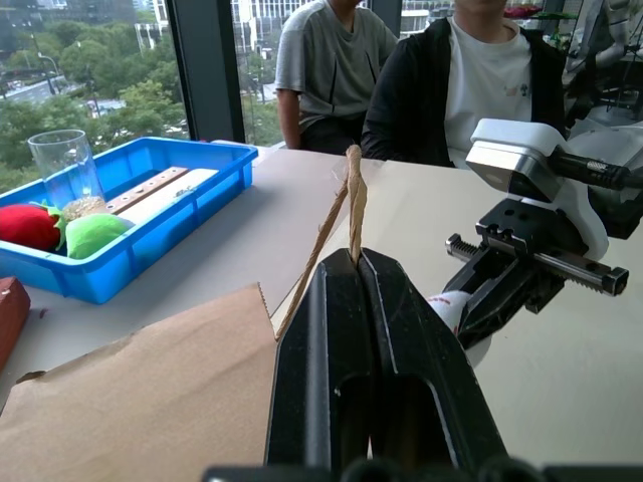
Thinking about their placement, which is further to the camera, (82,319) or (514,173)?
(82,319)

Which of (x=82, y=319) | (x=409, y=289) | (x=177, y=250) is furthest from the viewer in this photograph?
(x=177, y=250)

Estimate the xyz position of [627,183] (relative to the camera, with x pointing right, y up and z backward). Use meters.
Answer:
(0.155, 0.030, -0.197)

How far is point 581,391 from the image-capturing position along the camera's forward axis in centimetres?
29.4

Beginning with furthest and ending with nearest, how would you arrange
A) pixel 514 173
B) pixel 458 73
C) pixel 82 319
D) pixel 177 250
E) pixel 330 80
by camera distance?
1. pixel 330 80
2. pixel 458 73
3. pixel 177 250
4. pixel 82 319
5. pixel 514 173

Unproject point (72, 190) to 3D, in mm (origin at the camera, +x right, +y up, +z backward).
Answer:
(-303, 65, -487)

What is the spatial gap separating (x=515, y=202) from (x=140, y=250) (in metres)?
0.363

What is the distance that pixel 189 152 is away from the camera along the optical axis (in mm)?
658

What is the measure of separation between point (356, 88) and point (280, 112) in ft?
0.904

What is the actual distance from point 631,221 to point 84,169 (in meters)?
0.547

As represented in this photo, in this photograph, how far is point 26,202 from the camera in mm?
487

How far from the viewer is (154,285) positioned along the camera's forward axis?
420 millimetres

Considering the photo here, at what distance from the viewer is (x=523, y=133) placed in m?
0.195

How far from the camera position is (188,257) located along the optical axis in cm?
46.7

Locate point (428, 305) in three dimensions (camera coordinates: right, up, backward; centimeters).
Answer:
(1.9, -1.1, -7.1)

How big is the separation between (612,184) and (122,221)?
1.432 ft

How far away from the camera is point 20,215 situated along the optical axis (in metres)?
0.437

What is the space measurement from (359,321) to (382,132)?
36.20 inches

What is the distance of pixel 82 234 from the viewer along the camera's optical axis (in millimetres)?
408

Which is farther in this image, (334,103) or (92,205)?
(334,103)

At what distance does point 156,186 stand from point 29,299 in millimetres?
230

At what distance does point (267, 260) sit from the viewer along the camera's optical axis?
0.458 meters

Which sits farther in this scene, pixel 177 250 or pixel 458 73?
pixel 458 73
